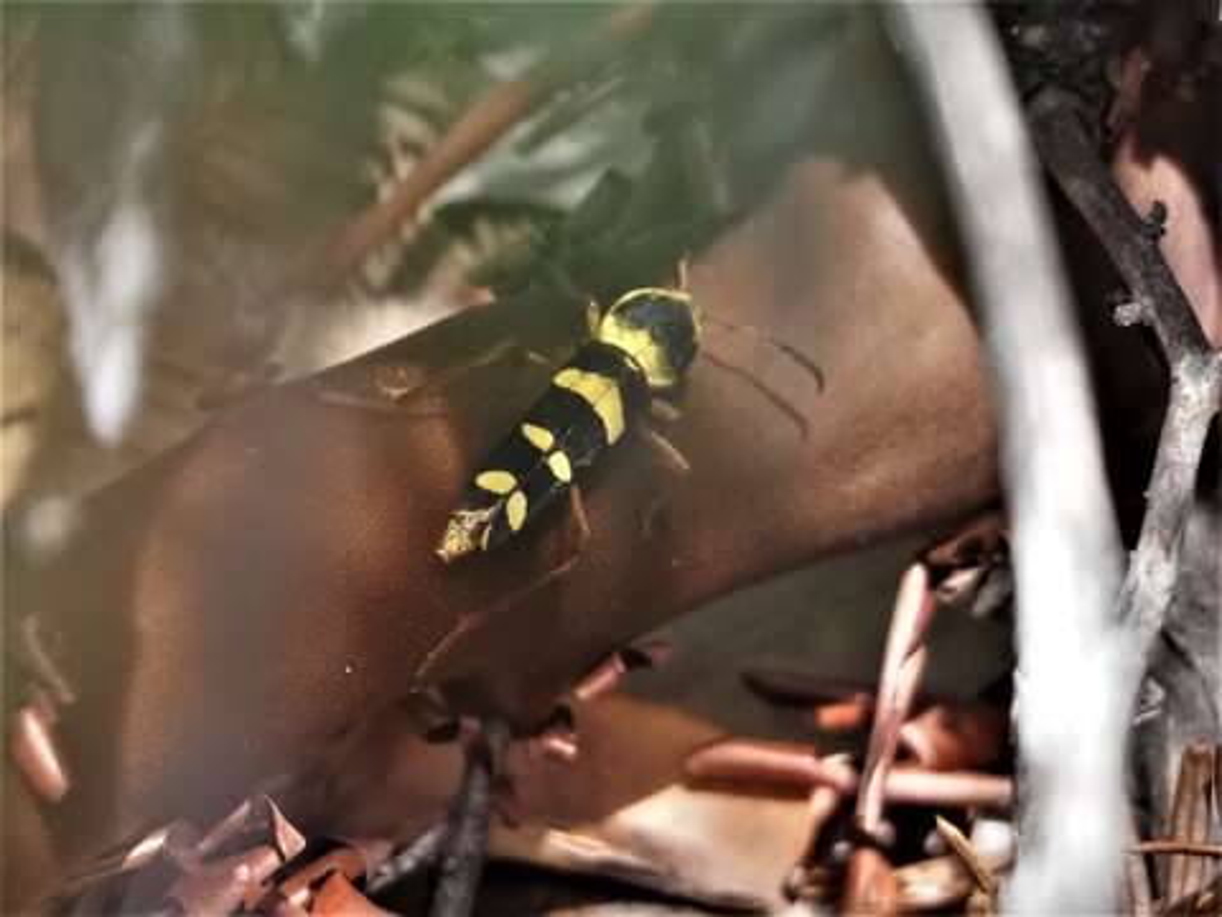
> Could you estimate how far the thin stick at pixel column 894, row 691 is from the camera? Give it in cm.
12.6 centimeters
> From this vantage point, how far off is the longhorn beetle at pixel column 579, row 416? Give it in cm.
11.9 centimeters
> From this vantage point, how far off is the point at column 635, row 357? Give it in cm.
12.2 centimeters
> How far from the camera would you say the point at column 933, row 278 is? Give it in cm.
12.7 centimeters
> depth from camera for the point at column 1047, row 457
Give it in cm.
11.5 centimeters
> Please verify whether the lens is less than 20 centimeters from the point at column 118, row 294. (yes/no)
yes
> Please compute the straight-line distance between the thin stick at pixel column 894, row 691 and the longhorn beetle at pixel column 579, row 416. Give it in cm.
2.2 centimeters
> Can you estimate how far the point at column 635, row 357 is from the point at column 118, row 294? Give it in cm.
3.0 centimeters
